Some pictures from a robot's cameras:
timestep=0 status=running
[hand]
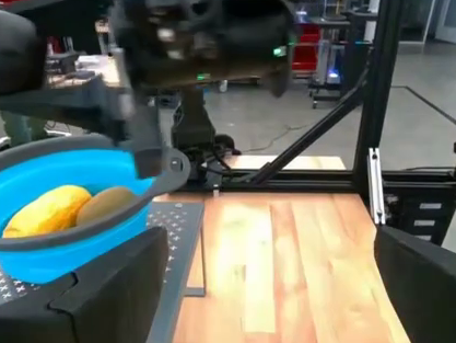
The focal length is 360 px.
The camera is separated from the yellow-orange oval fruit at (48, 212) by 34 cm.
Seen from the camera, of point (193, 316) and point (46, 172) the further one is point (193, 316).
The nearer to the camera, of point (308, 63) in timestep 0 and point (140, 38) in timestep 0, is point (140, 38) in timestep 0.
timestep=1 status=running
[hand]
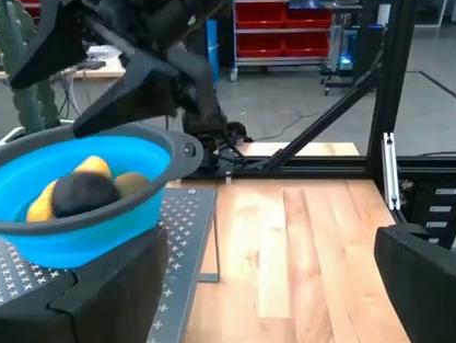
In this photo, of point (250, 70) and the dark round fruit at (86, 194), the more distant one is point (250, 70).
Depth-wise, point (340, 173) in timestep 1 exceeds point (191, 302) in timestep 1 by 45 cm.
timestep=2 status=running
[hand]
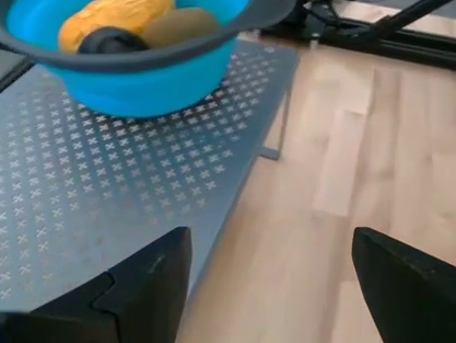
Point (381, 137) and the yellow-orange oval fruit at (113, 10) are 38 cm apart.
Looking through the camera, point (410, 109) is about 53 cm away.
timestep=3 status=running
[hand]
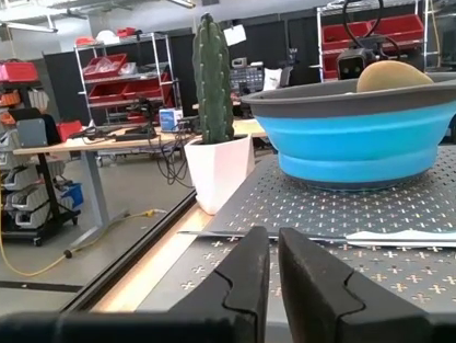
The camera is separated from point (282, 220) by 25 cm.
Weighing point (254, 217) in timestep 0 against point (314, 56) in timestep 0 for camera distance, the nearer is point (254, 217) in timestep 0.
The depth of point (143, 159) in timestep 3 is 538 cm.
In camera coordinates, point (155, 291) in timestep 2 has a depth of 8 cm.
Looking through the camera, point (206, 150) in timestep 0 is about 76 cm away.
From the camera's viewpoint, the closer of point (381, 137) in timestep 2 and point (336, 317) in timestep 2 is point (336, 317) in timestep 2.
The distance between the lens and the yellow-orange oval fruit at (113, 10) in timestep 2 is 29 cm.
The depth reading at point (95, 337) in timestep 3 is 3 cm.
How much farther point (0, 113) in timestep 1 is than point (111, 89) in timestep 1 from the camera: 319 cm.
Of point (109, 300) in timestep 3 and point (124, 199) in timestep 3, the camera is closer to point (109, 300) in timestep 3.
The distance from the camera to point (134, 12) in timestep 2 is 30 cm.
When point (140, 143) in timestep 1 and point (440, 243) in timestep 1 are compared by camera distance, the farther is point (440, 243) in timestep 1.
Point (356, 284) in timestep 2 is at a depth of 36 cm.
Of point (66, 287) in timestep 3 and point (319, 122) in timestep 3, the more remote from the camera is point (66, 287) in timestep 3.
